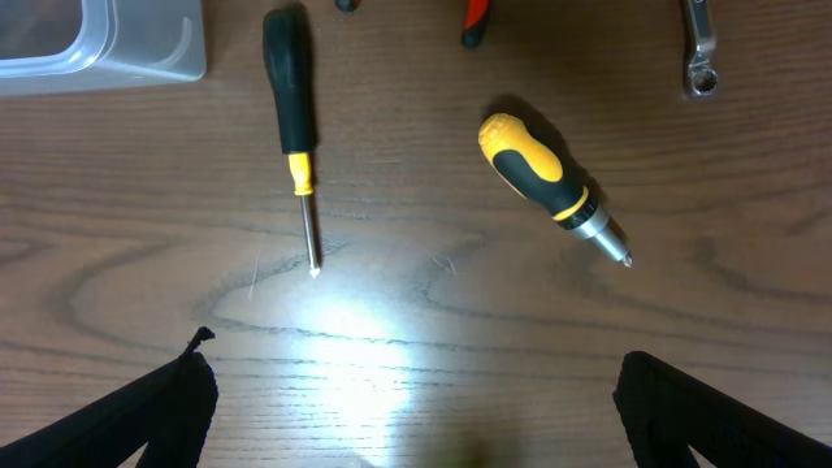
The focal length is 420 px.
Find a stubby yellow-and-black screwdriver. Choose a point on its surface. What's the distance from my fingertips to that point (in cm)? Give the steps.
Where the fingertips would meet: pixel (411, 387), depth ≈ 9.5 cm
Stubby yellow-and-black screwdriver: pixel (524, 161), depth ≈ 21.6 cm
Ahead = object depth − fingertip depth = 21.6 − 9.5 = 12.1 cm
Right of the fingertips ≈ 5.8 cm
Down from the fingertips ≈ -7.1 cm
Total distance = √(ahead² + right² + down²) = √(12.1² + 5.8² + (-7.1)²) = 15.2 cm
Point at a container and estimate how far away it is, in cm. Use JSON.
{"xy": [79, 44], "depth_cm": 15.0}
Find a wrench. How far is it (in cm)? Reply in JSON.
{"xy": [700, 73], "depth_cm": 22.7}
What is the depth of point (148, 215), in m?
0.261
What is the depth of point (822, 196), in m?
0.241
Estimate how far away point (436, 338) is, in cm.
26.8
